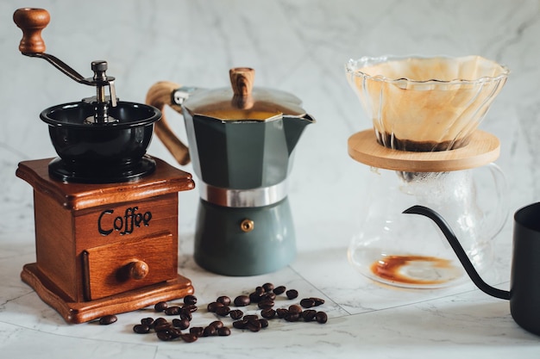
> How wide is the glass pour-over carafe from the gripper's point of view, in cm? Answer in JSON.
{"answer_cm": 10.9}
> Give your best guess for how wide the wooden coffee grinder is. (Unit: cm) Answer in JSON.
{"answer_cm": 10.5}
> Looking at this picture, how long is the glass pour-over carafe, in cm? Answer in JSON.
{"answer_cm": 16.4}
